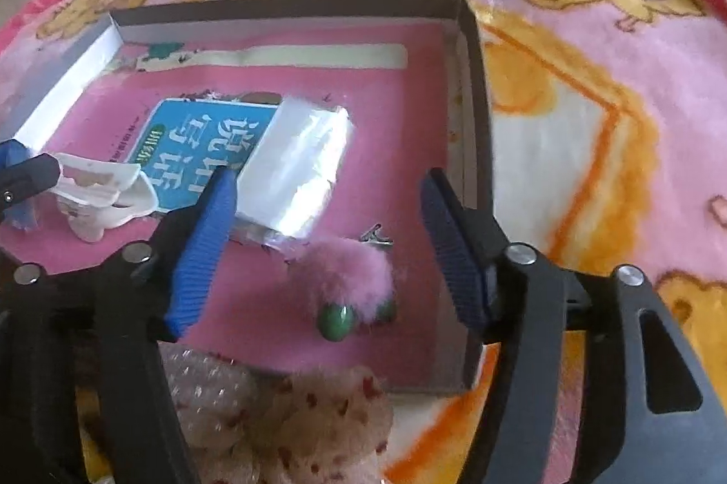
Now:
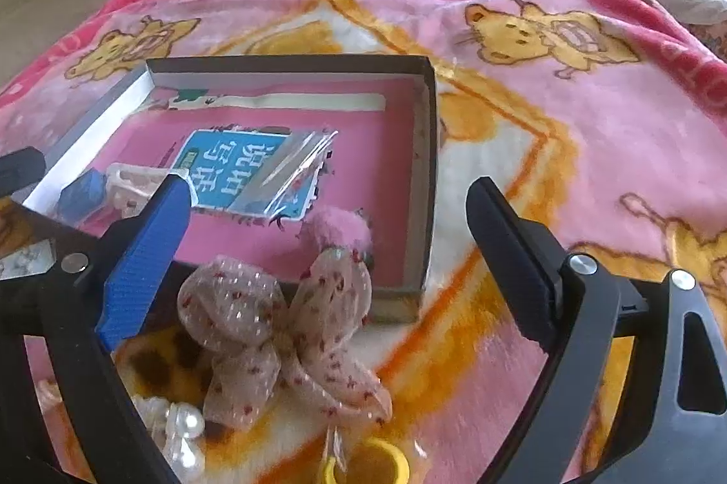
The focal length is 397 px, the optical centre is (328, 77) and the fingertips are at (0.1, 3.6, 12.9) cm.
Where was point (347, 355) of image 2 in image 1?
[354, 459]
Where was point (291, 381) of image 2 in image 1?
out of view
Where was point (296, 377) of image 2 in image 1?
out of view
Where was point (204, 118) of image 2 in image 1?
[175, 81]
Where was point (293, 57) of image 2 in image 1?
out of view
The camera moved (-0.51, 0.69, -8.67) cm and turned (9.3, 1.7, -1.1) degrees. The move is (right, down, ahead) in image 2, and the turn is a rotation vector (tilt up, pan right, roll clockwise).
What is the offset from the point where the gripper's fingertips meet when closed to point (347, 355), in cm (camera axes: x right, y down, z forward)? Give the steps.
Match in image 1: (354, 459)
Lens distortion: too large to triangulate
Estimated depth ≈ 14.2 cm
Right of the camera ≈ 0.8 cm
Down from the camera ≈ 12.2 cm
From the fingertips = (right, down, depth) - fingertips = (0.8, 12.2, 14.2) - (0.1, 3.6, 12.9) = (0.7, 8.6, 1.3) cm
Between the fingers? no
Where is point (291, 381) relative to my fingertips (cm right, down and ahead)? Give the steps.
Match in image 1: out of view, so can't triangulate
Estimated depth ≈ 13.6 cm
Right of the camera ≈ -1.6 cm
Down from the camera ≈ 13.4 cm
From the fingertips = (right, down, depth) - fingertips = (-1.6, 13.4, 13.6) - (0.1, 3.6, 12.9) = (-1.7, 9.8, 0.7) cm
Between the fingers? no
